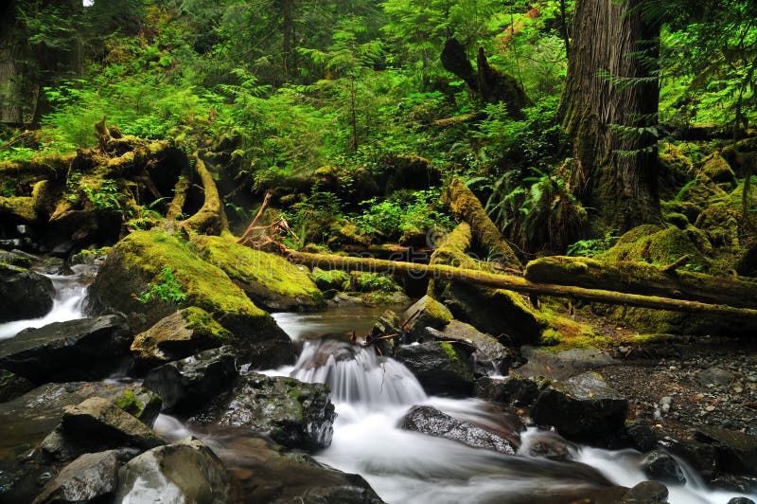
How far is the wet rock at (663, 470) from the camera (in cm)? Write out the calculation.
Edge pixels: (640, 464), (685, 475)
True size ≈ 40.3 cm
Size in pixels = √((685 − 640)² + (475 − 464)²) = 46 px
Focal length ≈ 430 px
Depth = focal length × true size ÷ size in pixels = 430 × 40.3 ÷ 46 = 376.7 cm
